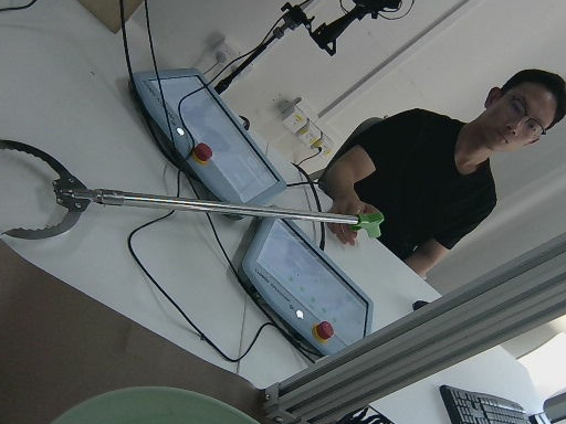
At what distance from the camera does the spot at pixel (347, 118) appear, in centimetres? 255.4 centimetres
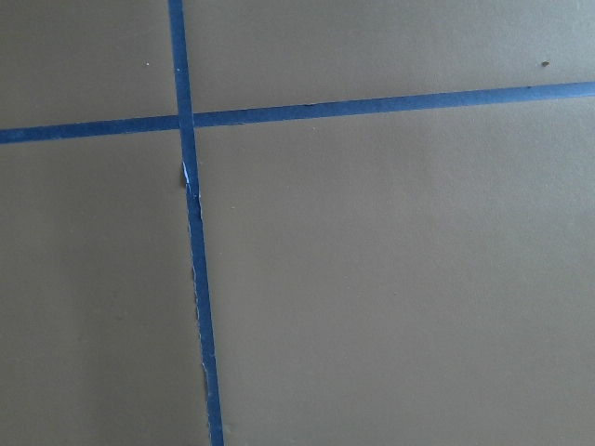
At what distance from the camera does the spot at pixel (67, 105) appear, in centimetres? 29.9 centimetres
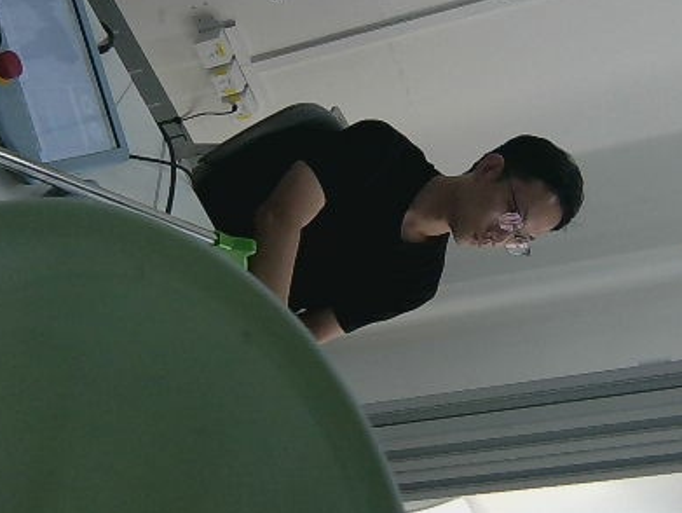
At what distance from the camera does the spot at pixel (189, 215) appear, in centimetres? 126.2 centimetres
